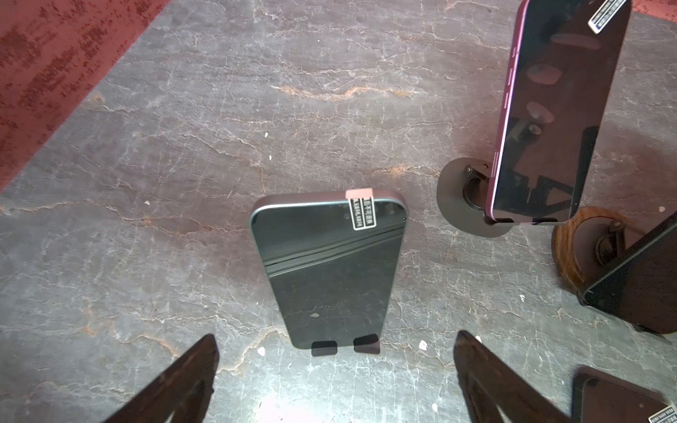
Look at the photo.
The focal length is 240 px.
Query: Test item: indicate whether the phone stand seen at x=466, y=172 is located left or right of the gripper. Reply in plain English.
Result: Right!
Query: How far must the jaws travel forward to reach the level of the phone stand seen at x=466, y=172? Reply in plain English.
Result: 7.2 in in the pointing direction.
Query: Tell me which way, left or right, the TCP should go for the tag seen at x=603, y=16. Reply in plain English.
Result: Going by the photo, right.
